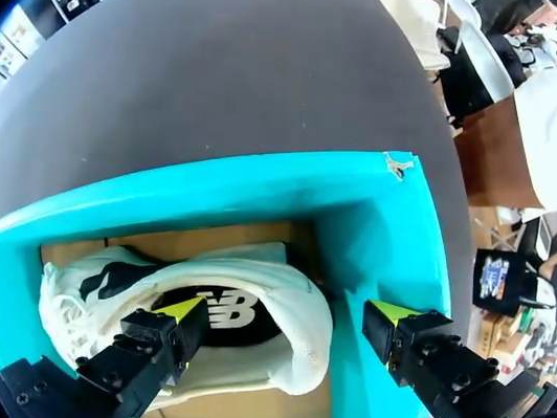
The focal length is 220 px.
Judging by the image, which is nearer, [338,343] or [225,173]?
[225,173]

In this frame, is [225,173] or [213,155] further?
[213,155]

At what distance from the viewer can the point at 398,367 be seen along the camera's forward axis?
0.197 ft

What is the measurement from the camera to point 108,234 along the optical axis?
14.8 cm

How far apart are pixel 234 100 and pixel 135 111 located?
12.1 centimetres

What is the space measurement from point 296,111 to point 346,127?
0.055m

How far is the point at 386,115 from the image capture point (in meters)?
0.228

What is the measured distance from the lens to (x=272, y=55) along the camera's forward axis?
0.225 m

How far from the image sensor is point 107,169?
7.55 inches

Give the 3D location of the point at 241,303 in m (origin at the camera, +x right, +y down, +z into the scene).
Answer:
(-0.027, 0.066, 0.144)

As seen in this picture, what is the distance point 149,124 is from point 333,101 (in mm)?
206

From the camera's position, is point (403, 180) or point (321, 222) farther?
point (321, 222)

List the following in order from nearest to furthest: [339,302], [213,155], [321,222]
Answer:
[339,302]
[321,222]
[213,155]

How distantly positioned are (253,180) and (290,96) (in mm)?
192

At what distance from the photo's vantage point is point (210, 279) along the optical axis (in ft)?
0.352

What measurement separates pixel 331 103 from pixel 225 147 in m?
0.125

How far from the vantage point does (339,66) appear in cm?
23.1

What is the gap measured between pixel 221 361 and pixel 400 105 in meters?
0.326

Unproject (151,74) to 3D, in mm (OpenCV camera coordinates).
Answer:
(-163, -171, 210)

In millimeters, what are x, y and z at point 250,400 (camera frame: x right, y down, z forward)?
(-33, 203, 169)

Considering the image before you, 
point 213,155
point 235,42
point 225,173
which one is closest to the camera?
point 225,173

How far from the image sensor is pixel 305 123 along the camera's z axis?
216mm

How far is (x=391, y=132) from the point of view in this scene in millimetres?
225
